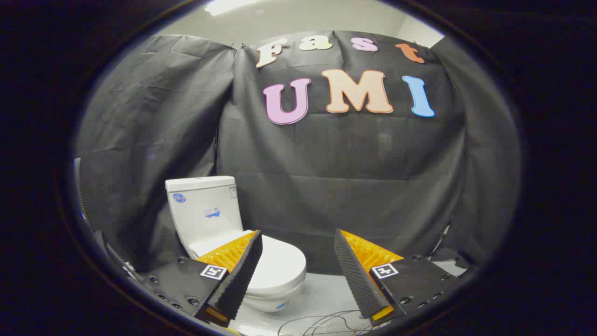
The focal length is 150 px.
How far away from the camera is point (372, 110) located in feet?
2.009

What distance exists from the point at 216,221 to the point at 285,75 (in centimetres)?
96.2

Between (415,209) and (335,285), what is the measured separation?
62.7 cm

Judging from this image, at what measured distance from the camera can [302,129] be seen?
29.43 inches

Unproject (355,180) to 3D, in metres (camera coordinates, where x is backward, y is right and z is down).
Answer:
(-0.705, 0.256, 0.036)

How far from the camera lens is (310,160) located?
29.76 inches

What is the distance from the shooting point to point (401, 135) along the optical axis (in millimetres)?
605

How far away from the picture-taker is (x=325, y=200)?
0.748m

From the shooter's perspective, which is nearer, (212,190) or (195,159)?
(212,190)

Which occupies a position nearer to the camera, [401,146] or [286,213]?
[401,146]

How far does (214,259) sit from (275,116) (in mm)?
832

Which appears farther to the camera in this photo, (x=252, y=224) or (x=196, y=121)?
(x=252, y=224)

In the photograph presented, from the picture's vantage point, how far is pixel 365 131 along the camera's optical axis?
0.655 meters

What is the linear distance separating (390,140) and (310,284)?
3.111 feet

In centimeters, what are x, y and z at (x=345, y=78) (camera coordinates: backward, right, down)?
(-60.7, 22.0, -56.1)

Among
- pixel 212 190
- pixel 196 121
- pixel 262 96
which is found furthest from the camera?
pixel 262 96

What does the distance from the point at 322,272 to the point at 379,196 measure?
658 millimetres

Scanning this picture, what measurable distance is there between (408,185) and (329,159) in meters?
0.441

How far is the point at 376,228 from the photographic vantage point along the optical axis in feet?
2.249

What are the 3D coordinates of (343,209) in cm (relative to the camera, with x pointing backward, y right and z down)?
(-72.8, 20.5, 20.1)

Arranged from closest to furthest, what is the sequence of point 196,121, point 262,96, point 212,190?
point 212,190 < point 196,121 < point 262,96

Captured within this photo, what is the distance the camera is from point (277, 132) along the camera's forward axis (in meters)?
0.792

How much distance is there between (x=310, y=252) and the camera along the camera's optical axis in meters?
0.788
